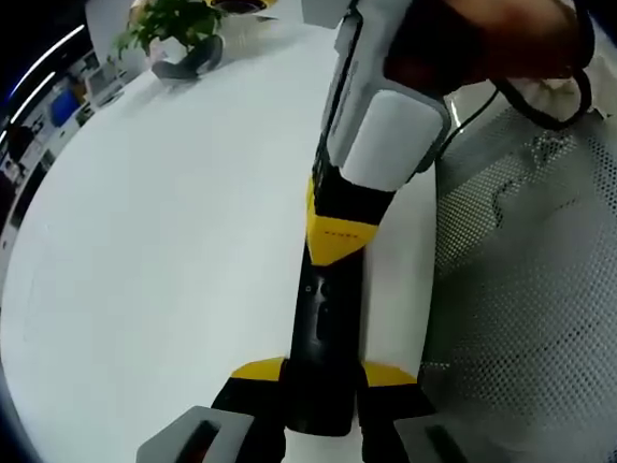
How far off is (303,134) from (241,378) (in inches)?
8.58

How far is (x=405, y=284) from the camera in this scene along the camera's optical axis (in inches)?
5.59

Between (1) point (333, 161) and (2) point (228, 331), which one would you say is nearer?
(1) point (333, 161)

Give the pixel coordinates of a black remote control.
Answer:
[323, 342]

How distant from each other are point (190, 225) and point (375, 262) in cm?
15.2

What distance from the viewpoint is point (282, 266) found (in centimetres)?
15.4

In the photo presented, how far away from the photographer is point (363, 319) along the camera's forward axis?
0.13 metres

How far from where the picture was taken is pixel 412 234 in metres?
0.16

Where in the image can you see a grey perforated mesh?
(540, 326)

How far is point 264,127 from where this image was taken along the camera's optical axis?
0.771 ft

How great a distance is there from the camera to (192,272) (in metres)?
0.16

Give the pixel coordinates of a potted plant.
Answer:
(174, 25)

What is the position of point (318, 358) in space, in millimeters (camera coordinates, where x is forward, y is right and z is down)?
(109, 5, 68)

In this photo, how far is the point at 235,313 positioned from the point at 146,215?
145mm

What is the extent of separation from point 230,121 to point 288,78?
0.14m

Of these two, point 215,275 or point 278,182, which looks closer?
point 215,275

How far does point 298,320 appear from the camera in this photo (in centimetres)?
12.7

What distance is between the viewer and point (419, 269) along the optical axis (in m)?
0.15

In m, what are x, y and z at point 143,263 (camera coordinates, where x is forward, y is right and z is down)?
(0.162, -0.148, 0.026)

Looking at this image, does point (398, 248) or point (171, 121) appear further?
point (171, 121)
